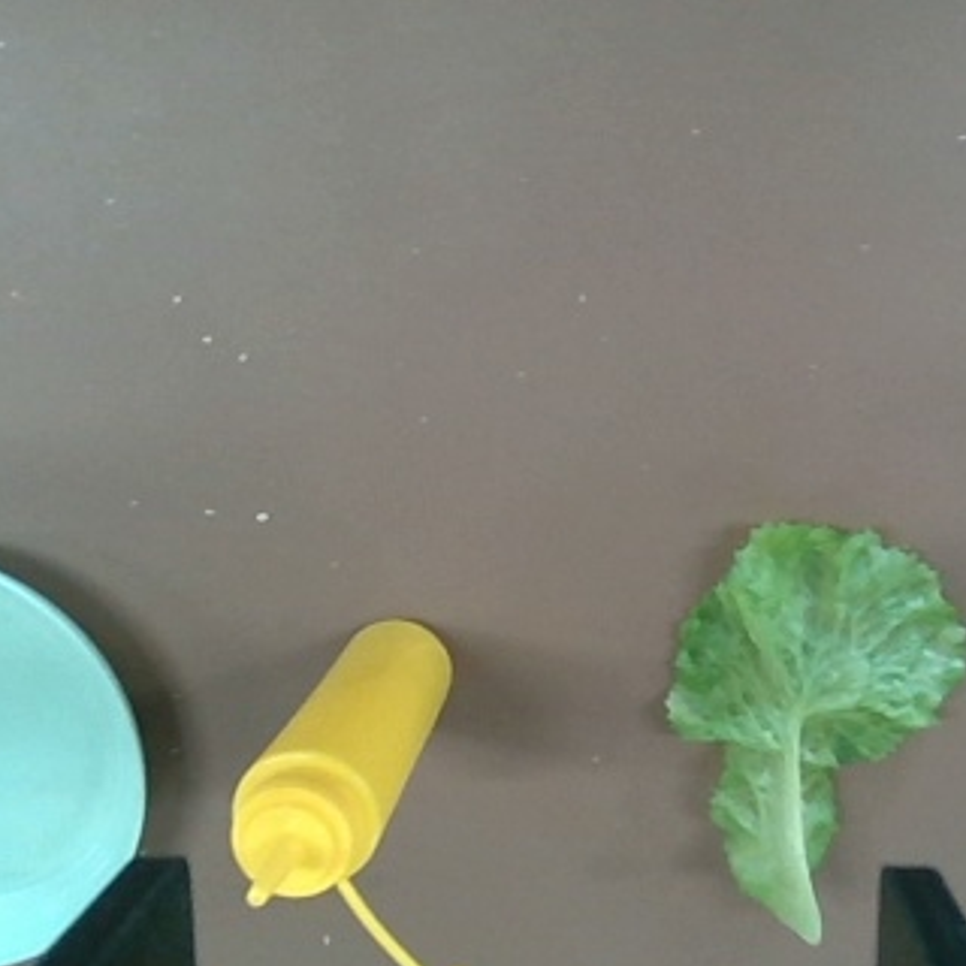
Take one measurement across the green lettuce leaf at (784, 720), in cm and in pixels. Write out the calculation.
Physical size ≈ 13.9 cm
Opposite edges: (723, 832), (882, 541)
Apparent size = √((882 − 723)² + (832 − 541)²) = 332 px
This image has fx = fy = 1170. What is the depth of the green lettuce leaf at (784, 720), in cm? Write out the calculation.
Depth = focal length × physical size ÷ apparent size = 1170 × 13.9 ÷ 332 = 49.0 cm
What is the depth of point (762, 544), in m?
0.474
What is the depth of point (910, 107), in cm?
44.5
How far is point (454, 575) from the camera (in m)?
0.494
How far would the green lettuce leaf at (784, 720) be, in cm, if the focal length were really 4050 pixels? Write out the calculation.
Depth = focal length × physical size ÷ apparent size = 4050 × 13.9 ÷ 332 = 169.6 cm
